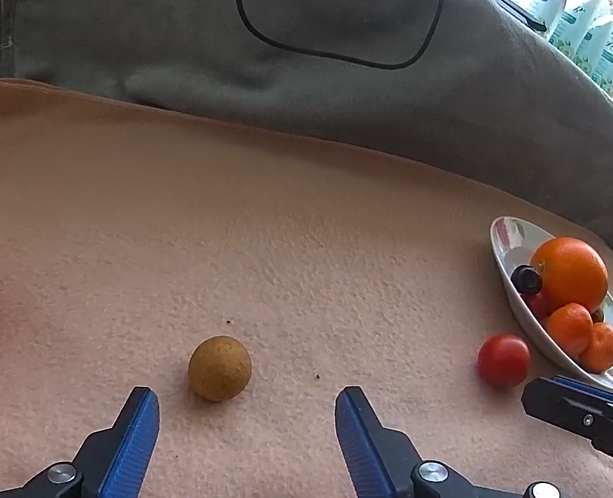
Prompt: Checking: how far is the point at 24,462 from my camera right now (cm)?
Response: Around 9.7 cm

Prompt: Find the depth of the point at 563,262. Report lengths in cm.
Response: Around 25.3 cm

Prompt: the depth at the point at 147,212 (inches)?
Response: Around 8.4 in

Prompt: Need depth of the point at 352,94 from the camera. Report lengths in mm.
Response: Around 297 mm

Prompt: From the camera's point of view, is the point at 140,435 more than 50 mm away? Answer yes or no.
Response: Yes

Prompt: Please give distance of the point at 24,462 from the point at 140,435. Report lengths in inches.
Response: Around 2.4 in

